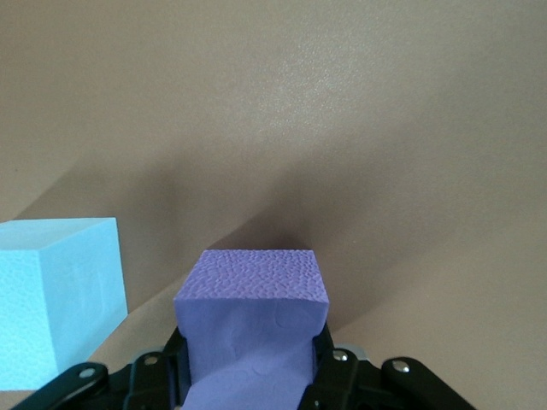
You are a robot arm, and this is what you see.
Give me the depth of the spot at pixel x=427, y=356. Answer in millimetres. Answer: The camera is 192 millimeters from the spot at pixel x=427, y=356.
From the camera's point of view, is the spot at pixel x=330, y=112 more than 400 millimeters away? Answer yes or no. Answer: No
Is the spot at pixel x=387, y=72 out past 100 millimeters from the camera? Answer yes or no. Answer: Yes
